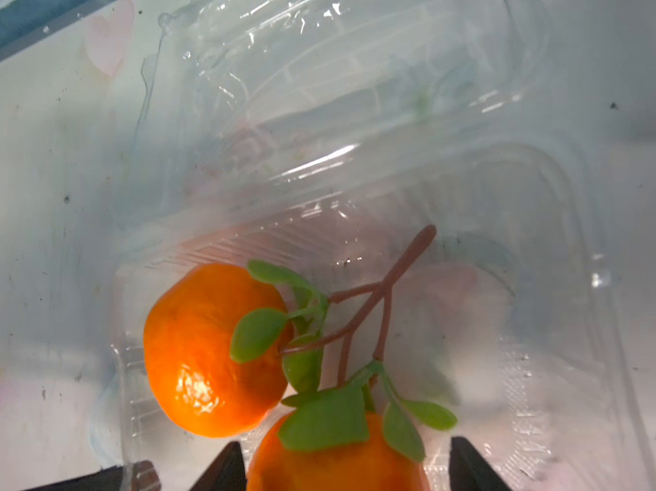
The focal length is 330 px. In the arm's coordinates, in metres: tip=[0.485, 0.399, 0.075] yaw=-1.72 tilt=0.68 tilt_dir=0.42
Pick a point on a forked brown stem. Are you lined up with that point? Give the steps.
Forked brown stem: at (394, 276)
Spot straight below the gripper: (339, 452)
Error right in the image ≈ 0.003 m
Error up in the image ≈ 0.051 m
Image right, in the arm's axes = (cos(yaw), sin(yaw)) = (cos(-1.72), sin(-1.72)) = (-0.149, -0.989)
Image up, in the arm's axes = (-sin(yaw), cos(yaw)) = (0.989, -0.149)
Move = error right × image right + error up × image up = 0.003 × (-0.149, -0.989) + 0.051 × (0.989, -0.149) = (0.050, -0.011) m
Target = tip + move = (0.485, 0.399) + (0.050, -0.011) = (0.535, 0.388) m
Distance to move = √(0.050² + (-0.011)²) = 0.051 m
Lined up (within 0.02 m)? 0.051 ≥ 0.02, so no
